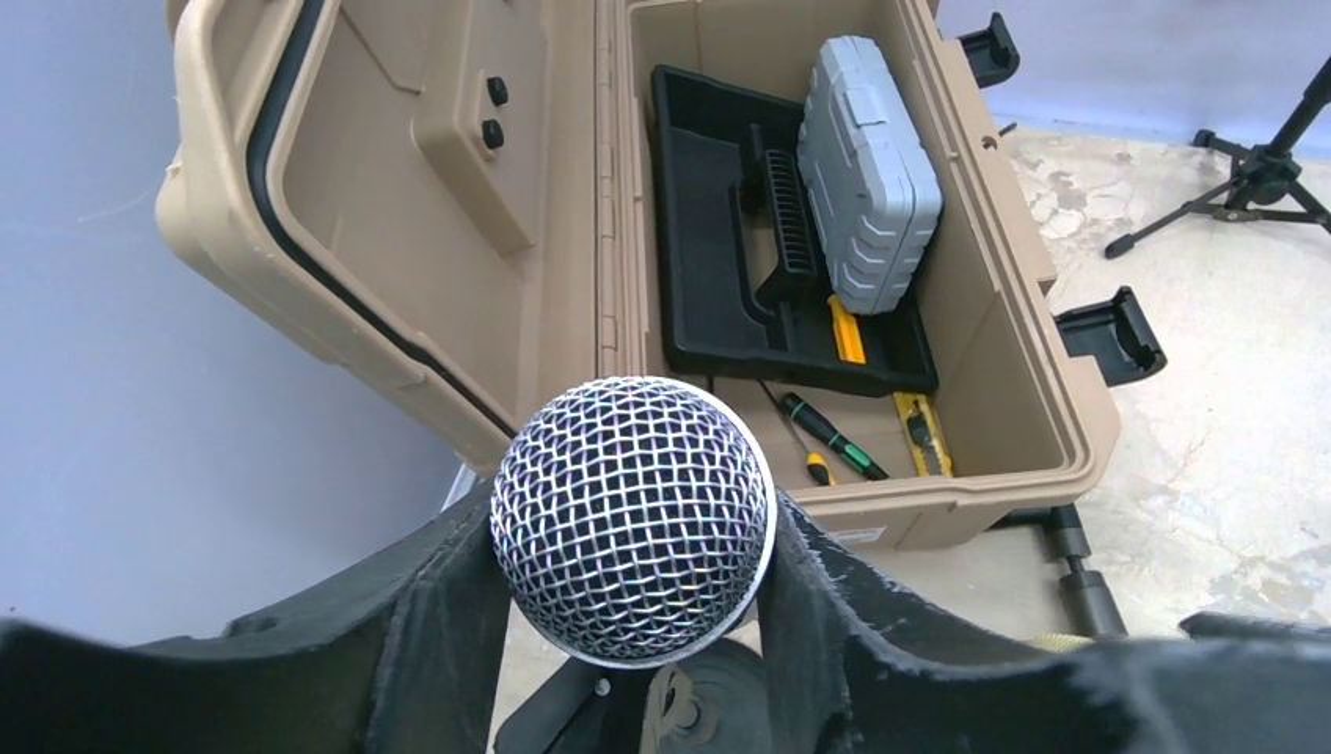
Dragging the black tripod stand near 1264,168 to the left in the image: away from the centre or toward the centre?
[A] toward the centre
[B] away from the centre
A
Relative to the black tripod stand near 1264,168, is steering to the left a move toward or away from it?
[A] away from
[B] toward
A
